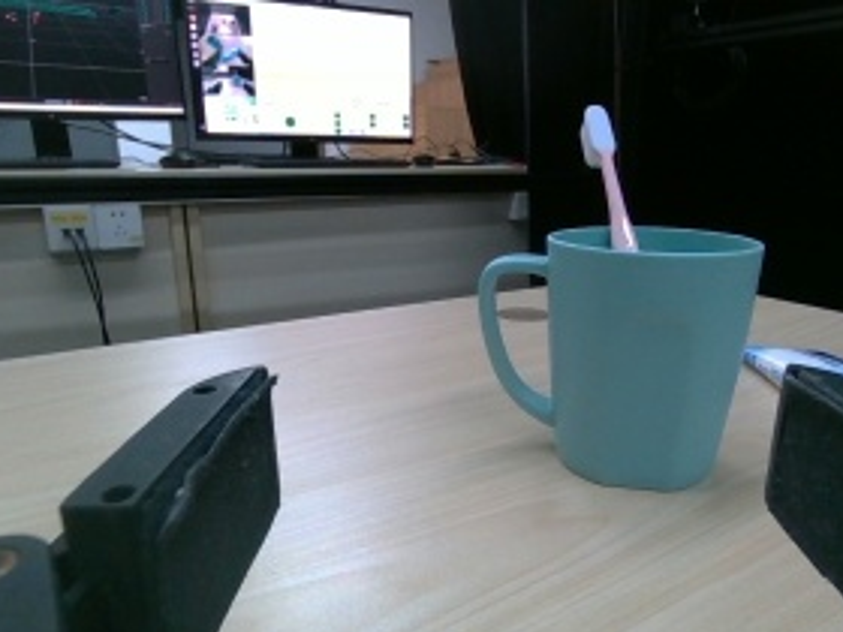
Operator: Which side, right or left, should the arm veer to deliberately nudge the toothpaste tube?
Robot: Right.
Operator: If the camera focused exactly on the cup, would the toothpaste tube be blurred because it lies behind the focus or in front of the focus?
Robot: Behind the focus.
Operator: Which would a tape measure from the camera show a smaller reading for, the cup or the toothpaste tube?
Robot: The cup.
Operator: If an object sitting exactly at the photo's centre swapped places with the cup, which way would the cup move, left or right?
Robot: Left.
